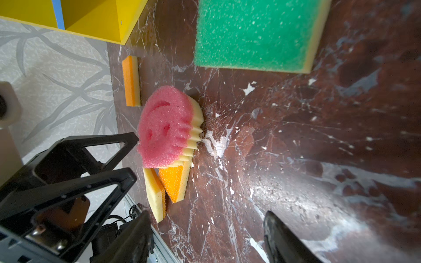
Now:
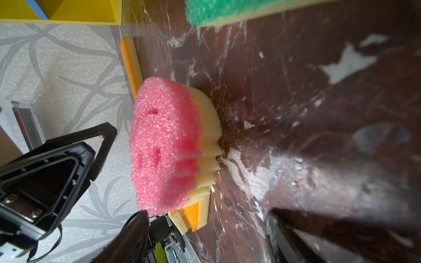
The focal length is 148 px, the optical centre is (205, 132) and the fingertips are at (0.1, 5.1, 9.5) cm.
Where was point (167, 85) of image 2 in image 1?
[177, 90]
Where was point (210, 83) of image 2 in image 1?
[199, 94]
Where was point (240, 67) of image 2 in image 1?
[215, 87]
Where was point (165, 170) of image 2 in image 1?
[174, 132]
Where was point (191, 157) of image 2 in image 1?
[188, 127]
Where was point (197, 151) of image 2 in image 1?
[190, 126]
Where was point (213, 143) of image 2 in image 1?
[198, 126]
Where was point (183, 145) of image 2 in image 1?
[184, 120]
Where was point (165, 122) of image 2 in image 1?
[175, 108]
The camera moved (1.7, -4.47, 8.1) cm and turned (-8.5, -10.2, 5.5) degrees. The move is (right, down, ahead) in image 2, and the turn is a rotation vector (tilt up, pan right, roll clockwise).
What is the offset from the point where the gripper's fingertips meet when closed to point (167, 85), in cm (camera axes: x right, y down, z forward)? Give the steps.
Match in image 1: (177, 90)
Lens distortion: small
Without the rotation = (177, 90) rotated by (8.5, 10.2, -5.5) degrees = (198, 68)
Disparity in x = 198 - 167 = 31 px
Pixels from centre = 198 - 205 = -7 px
Depth = (focal length * move right - pixels from centre * move ahead) / disparity = (148 * 1.7 - (-7) * 8.1) / 31 = (251.6 - (-56.7)) / 31 = 308.3 / 31 = 9.9 cm
Right of the camera: about -2.6 cm
Down from the camera: about -3.0 cm
From the fingertips = (right, down, depth) - fingertips = (-2.6, -3.0, 9.9) - (0.1, 5.1, 9.5) = (-2.7, -8.1, 0.4) cm
Would the fingertips close on that exact spot? no
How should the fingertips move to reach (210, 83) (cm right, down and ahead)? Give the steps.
Match in image 1: (199, 94)
Lens distortion: small
Without the rotation = (199, 94) rotated by (8.5, 10.2, -5.5) degrees = (221, 69)
Disparity in y = 69 - 83 = -14 px
Pixels from centre = 69 - 132 = -63 px
Depth = (focal length * move down - pixels from centre * move ahead) / disparity = (148 * (-4.47) - (-63) * 8.1) / (-14) = (-661.56 - (-510.3)) / (-14) = -151.26 / (-14) = 10.8 cm
Right of the camera: about 0.4 cm
Down from the camera: about -3.4 cm
From the fingertips = (right, down, depth) - fingertips = (0.4, -3.4, 10.8) - (0.1, 5.1, 9.5) = (0.3, -8.5, 1.3) cm
Would the fingertips close on that exact spot? no
